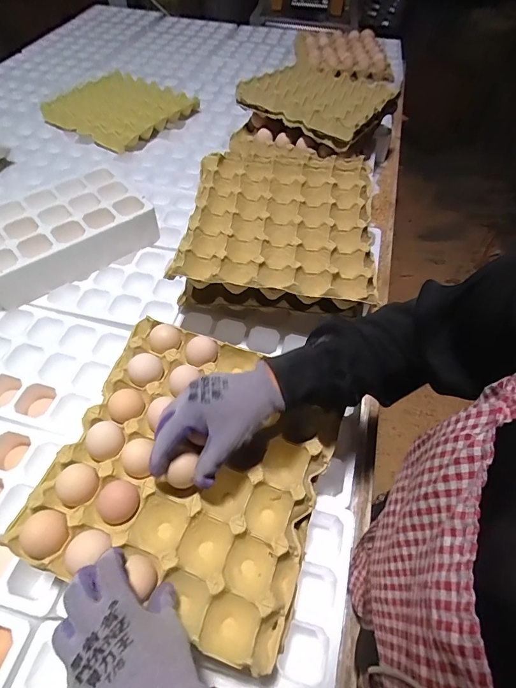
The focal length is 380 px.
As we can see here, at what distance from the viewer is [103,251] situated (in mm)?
685

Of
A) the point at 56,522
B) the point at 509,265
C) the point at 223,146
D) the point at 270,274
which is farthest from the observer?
the point at 223,146

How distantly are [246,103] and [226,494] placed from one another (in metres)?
0.882

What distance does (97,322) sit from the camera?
24.78 inches

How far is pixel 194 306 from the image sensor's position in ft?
2.045

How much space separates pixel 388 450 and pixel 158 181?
3.845 feet

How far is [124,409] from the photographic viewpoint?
17.40 inches

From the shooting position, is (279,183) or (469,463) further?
(279,183)

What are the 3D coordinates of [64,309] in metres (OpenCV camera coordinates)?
(-0.326, -0.058, 0.643)

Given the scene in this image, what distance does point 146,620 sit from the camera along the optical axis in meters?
0.278

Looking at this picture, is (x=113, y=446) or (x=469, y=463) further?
(x=113, y=446)

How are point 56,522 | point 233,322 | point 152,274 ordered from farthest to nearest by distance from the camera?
point 152,274
point 233,322
point 56,522

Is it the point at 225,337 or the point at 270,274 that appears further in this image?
the point at 225,337

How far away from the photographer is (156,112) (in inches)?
40.07

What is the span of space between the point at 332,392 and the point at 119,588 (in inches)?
9.30

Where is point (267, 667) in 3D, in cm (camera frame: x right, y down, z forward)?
(0.8, 27.9, 32.9)

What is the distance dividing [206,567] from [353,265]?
0.430 metres

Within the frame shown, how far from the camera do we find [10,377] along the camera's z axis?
57.2 cm

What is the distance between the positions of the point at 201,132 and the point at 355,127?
0.456 m

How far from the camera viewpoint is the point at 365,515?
514mm

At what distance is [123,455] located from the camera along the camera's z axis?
1.346 feet

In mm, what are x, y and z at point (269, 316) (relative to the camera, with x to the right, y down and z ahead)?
(19, -45, 623)

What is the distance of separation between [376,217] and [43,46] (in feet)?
5.043
